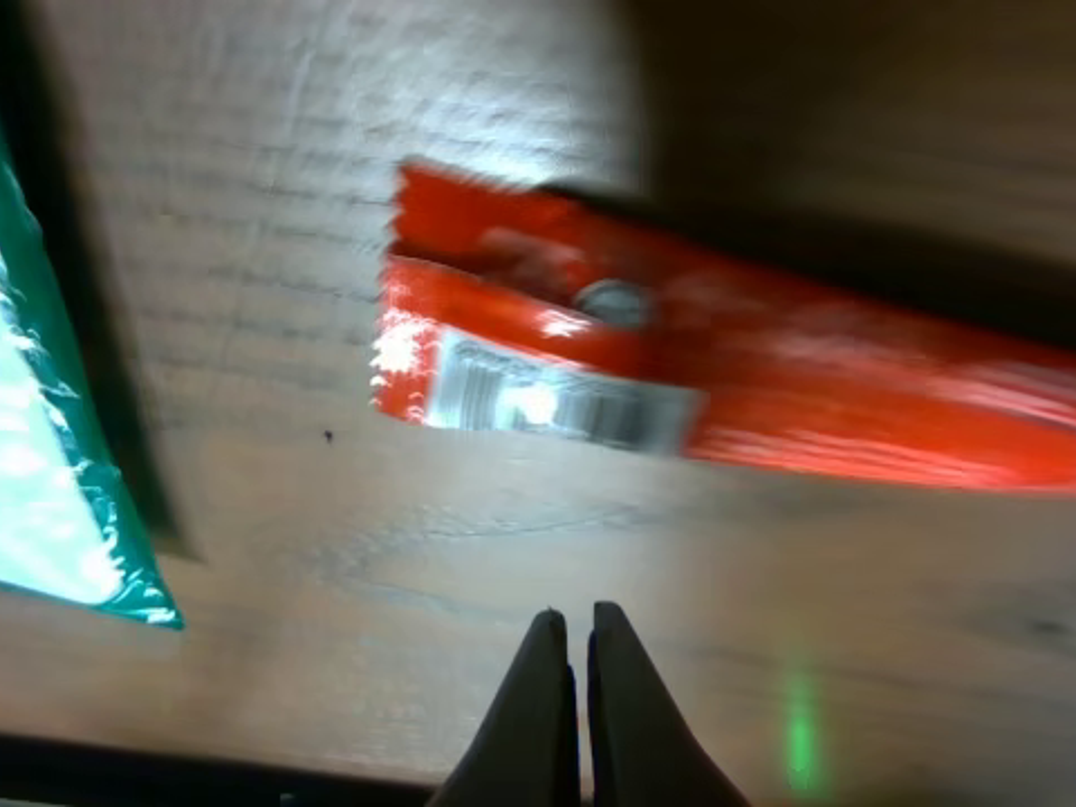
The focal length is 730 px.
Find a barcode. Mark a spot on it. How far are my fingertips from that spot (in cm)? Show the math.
Where the fingertips would meet: at (558, 667), depth ~ 9.5 cm
Barcode: at (505, 391), depth ~ 9.0 cm
Ahead = object depth - fingertip depth = 9.0 - 9.5 = -0.5 cm
Right of the fingertips ~ -0.7 cm
Down from the fingertips ~ -3.6 cm
Distance = sqrt(ahead**2 + right**2 + down**2) = sqrt((-0.5)**2 + (-0.7)**2 + (-3.6)**2) = 3.7 cm
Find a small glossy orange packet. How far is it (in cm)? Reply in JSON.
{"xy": [574, 328], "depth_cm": 8.4}
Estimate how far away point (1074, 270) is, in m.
0.083
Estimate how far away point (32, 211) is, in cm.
9.1
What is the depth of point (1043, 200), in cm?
7.8
